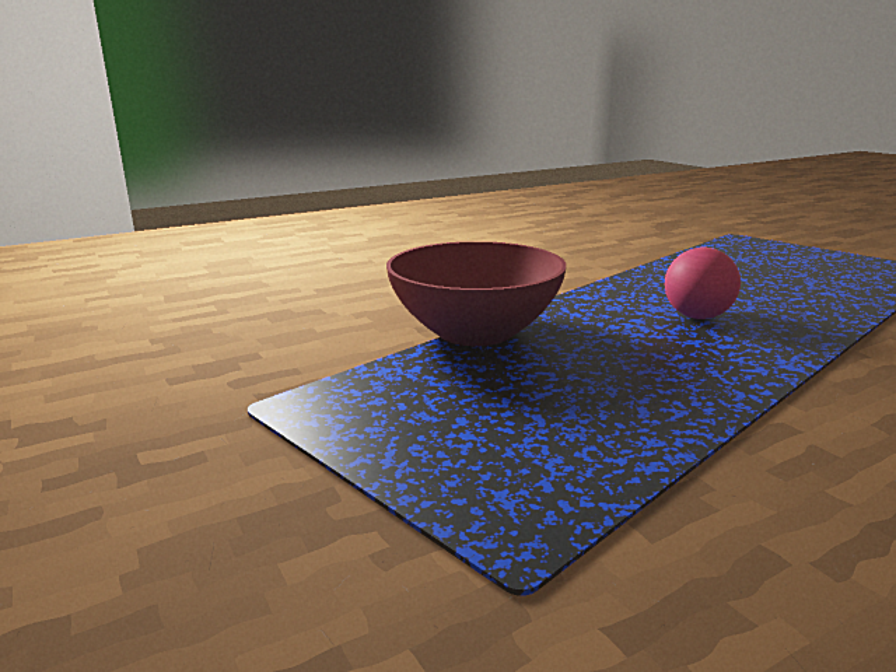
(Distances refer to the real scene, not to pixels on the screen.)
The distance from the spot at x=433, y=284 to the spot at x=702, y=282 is 20.7 cm.
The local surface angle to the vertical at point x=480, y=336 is 46 degrees.
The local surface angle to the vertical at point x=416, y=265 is 20 degrees.
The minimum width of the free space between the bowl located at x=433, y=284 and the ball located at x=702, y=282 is 9.1 cm.
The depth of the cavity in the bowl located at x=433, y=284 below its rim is 4.7 cm.
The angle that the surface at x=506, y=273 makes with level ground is 59 degrees.
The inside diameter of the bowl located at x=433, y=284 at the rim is 12.7 cm.
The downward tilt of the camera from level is 22 degrees.
